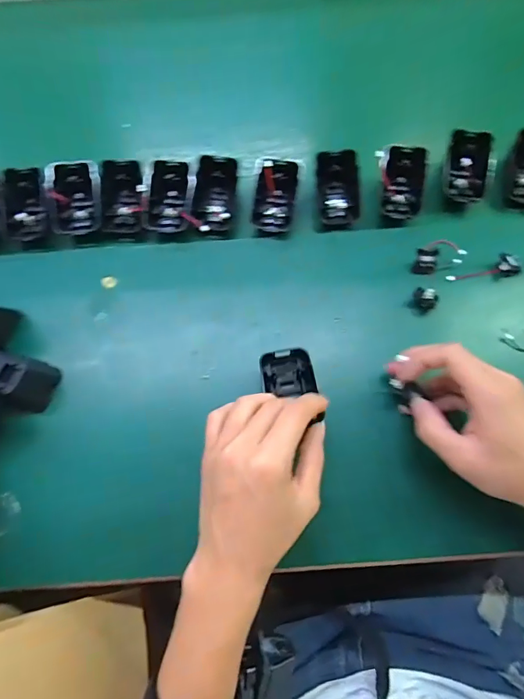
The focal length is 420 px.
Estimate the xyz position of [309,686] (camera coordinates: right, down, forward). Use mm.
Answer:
(43, 308, 382)

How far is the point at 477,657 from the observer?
394 mm

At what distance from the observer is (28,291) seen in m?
0.410

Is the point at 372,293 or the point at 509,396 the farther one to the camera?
the point at 372,293

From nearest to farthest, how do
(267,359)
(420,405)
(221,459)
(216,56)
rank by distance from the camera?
(221,459), (420,405), (267,359), (216,56)

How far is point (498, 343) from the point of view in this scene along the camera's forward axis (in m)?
0.393

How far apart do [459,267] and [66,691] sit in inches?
18.89

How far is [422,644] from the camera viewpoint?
1.320ft

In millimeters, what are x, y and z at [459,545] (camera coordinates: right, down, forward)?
(153, 152, 324)

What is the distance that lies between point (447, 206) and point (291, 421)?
0.318m

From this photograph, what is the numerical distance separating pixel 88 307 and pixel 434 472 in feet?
1.126

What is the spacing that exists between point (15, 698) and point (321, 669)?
0.824 feet

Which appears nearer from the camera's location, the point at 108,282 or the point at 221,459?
the point at 221,459

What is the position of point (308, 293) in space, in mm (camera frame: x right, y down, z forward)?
(45, -54, 403)

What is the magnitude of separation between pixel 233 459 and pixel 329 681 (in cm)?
26.8

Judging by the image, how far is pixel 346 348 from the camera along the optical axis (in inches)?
15.14

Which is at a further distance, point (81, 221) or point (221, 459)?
point (81, 221)

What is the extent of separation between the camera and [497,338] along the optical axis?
393 millimetres

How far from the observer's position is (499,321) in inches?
15.61

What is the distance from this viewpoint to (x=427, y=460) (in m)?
0.348

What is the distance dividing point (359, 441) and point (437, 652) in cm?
22.3

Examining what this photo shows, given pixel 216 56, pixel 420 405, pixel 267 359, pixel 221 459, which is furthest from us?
pixel 216 56

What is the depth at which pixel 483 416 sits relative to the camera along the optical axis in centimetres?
28.3
